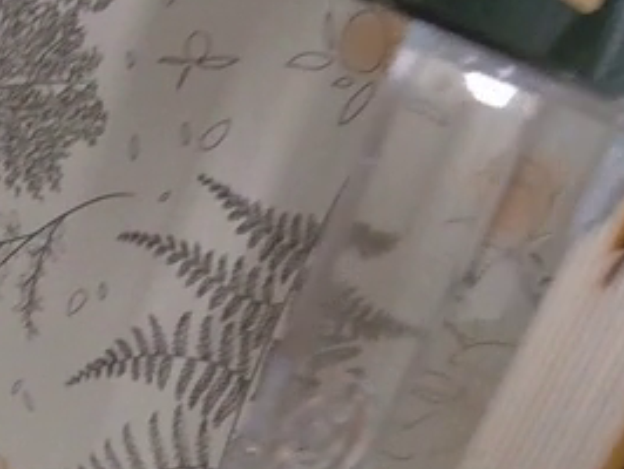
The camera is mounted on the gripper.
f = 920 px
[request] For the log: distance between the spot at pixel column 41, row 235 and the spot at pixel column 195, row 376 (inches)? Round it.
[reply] The distance is about 2 inches.
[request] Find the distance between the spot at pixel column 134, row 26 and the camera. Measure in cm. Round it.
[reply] Somewhere near 22 centimetres.
